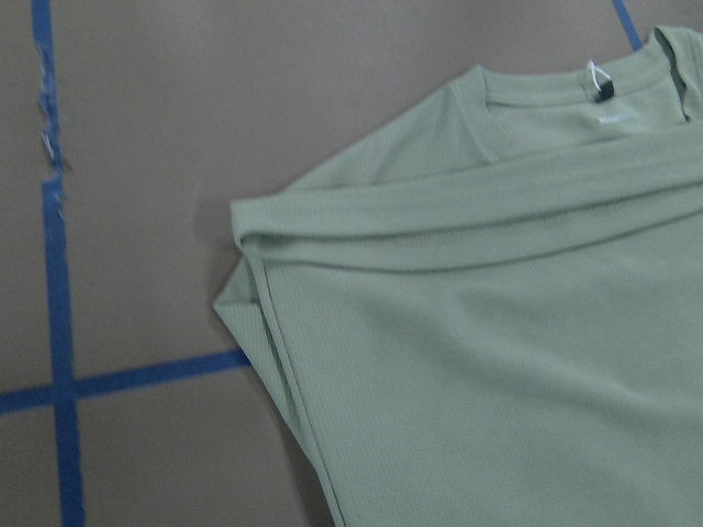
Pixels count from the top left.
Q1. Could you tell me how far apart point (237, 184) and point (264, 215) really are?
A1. approx. 2.7 cm

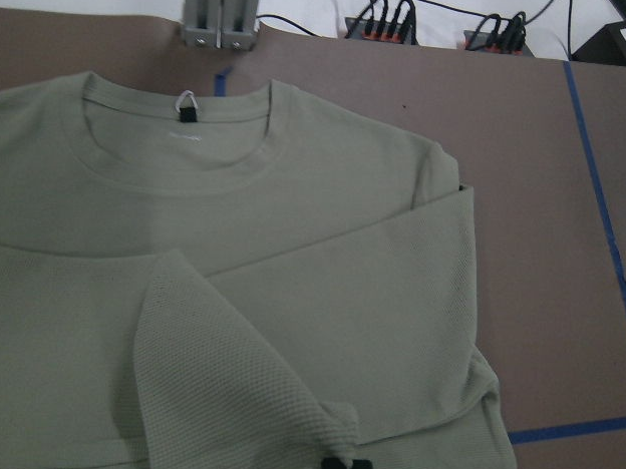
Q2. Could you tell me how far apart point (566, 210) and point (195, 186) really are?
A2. approx. 37.1 cm

